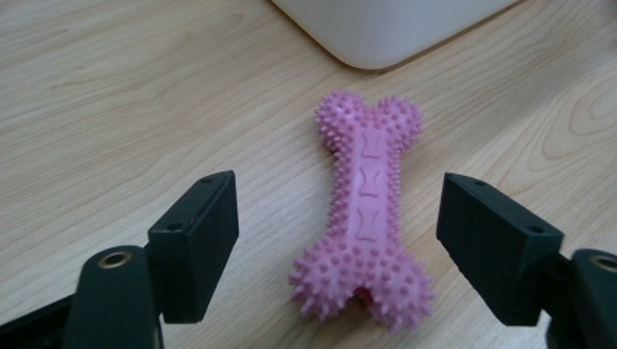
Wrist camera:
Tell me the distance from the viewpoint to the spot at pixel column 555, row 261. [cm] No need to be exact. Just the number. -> 7
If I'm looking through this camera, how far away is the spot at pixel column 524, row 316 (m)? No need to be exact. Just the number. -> 0.07
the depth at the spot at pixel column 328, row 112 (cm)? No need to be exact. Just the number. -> 17
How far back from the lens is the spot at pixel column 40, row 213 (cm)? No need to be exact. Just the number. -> 16
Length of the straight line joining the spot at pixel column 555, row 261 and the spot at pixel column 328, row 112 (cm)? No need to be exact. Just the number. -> 12
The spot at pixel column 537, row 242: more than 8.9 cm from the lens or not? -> No.
